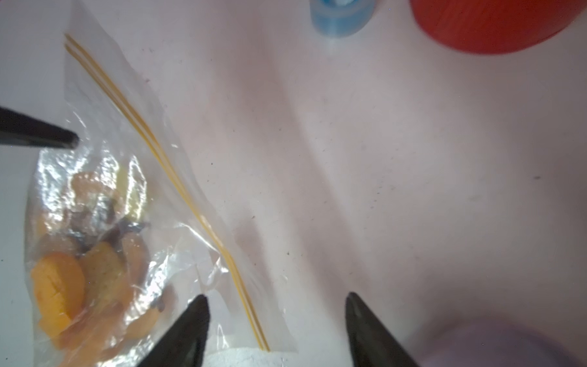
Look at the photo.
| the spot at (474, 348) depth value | 5.1 inches |
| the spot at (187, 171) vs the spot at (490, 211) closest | the spot at (490, 211) |
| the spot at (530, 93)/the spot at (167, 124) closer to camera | the spot at (530, 93) |
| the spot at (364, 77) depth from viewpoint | 6.7 inches |
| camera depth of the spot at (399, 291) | 5.5 inches |
